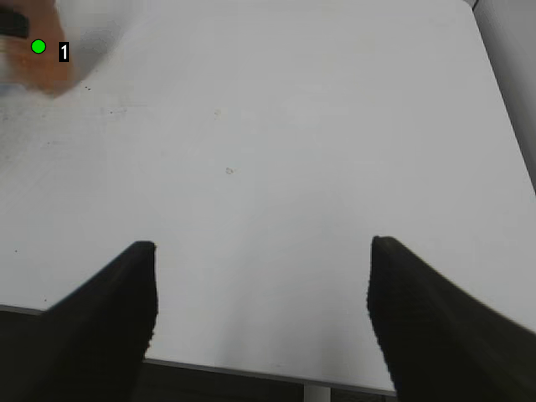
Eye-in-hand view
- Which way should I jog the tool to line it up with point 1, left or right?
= left
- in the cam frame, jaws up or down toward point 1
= up
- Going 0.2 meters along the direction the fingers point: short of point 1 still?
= Yes
